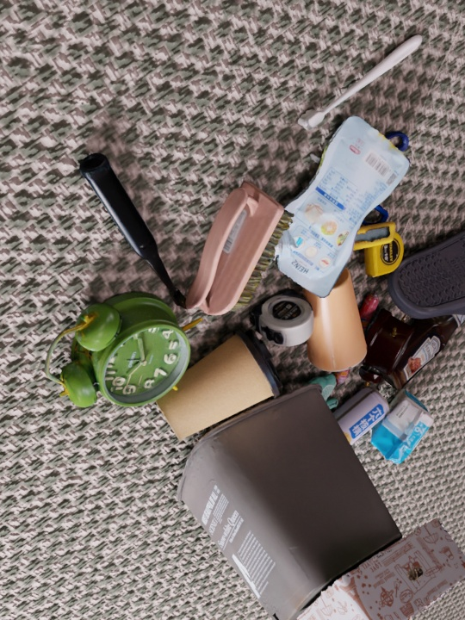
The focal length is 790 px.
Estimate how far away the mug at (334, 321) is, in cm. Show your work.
Edge pixels: (342, 271), (361, 362)
Actual span across the view ≈ 11.6 cm
Span in pixels = sqrt((361 - 342)^2 + (362 - 271)^2) = 93 px
Depth = focal length * actual span / span in pixels = 790 * 11.6 / 93 = 98.5 cm
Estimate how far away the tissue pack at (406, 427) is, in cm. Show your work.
Edge pixels: (422, 402), (382, 456)
Actual span across the view ≈ 10.1 cm
Span in pixels = sqrt((422 - 382)^2 + (456 - 402)^2) = 67 px
Depth = focal length * actual span / span in pixels = 790 * 10.1 / 67 = 119.1 cm
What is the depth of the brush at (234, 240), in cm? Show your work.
Edge pixels: (260, 189), (213, 315)
Actual span across the view ≈ 14.2 cm
Span in pixels = sqrt((260 - 213)^2 + (315 - 189)^2) = 134 px
Depth = focal length * actual span / span in pixels = 790 * 14.2 / 134 = 83.7 cm
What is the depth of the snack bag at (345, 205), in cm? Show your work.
Edge pixels: (381, 133), (288, 278)
Actual span across the view ≈ 19.4 cm
Span in pixels = sqrt((381 - 288)^2 + (278 - 133)^2) = 172 px
Depth = focal length * actual span / span in pixels = 790 * 19.4 / 172 = 89.1 cm
